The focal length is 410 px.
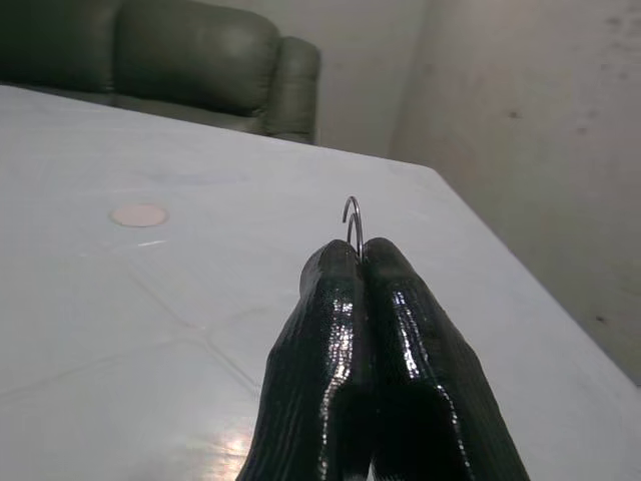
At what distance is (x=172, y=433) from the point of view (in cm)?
18.3

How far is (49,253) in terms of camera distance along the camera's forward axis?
287mm

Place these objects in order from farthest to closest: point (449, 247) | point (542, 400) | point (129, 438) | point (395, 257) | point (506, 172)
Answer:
1. point (506, 172)
2. point (449, 247)
3. point (542, 400)
4. point (129, 438)
5. point (395, 257)

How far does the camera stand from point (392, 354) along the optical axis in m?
0.063

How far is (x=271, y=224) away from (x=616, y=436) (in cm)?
29.8

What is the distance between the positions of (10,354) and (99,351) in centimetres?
4.1

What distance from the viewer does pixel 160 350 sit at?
22.6cm

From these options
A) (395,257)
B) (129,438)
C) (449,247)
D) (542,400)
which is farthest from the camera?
(449,247)

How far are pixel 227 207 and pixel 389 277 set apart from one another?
0.353m

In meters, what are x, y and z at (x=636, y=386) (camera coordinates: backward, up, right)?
(-0.274, -0.103, 0.215)

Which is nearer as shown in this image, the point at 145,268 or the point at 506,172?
the point at 145,268

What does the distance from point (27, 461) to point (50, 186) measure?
29.1 cm

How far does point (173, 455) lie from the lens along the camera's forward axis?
0.572 feet

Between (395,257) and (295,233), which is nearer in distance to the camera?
(395,257)

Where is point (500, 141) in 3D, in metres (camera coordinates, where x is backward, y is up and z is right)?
(-0.812, 0.188, 0.363)

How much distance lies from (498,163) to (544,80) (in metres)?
0.168

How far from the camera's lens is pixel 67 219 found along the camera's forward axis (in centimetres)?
33.2

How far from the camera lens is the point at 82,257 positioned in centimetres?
28.9

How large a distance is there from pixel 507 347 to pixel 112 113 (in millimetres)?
869

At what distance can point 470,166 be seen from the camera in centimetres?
89.8

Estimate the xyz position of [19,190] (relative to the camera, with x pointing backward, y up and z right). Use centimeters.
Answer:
(-36.1, 3.9, -26.9)

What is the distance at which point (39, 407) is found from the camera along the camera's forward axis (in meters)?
0.183
